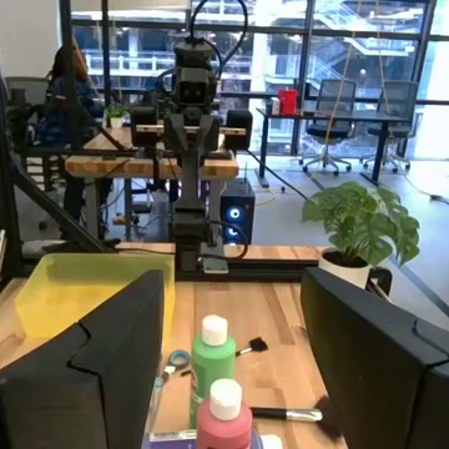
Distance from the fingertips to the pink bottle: 27.4 cm.
